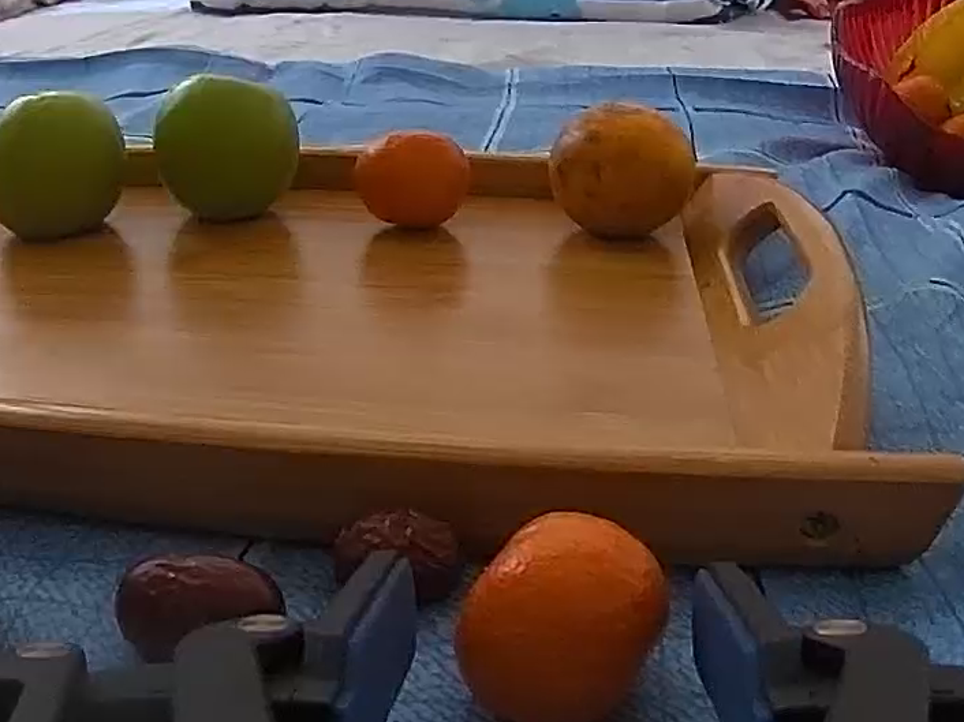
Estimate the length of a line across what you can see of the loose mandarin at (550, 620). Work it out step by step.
Actual size ≈ 3.0 cm
Edges: (472, 583), (645, 665)
Size in pixels = √((645 - 472)² + (665 - 583)²) = 191 px
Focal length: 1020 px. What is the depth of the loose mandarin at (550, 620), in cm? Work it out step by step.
Distance from the camera = focal length × actual size / size in pixels = 1020 × 3.0 / 191 = 16.0 cm
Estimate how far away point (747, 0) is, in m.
1.18
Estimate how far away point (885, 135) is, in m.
0.52
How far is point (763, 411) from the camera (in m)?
0.24
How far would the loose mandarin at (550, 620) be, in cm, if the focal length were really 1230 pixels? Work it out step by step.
Distance from the camera = focal length × actual size / size in pixels = 1230 × 3.0 / 191 = 19.3 cm
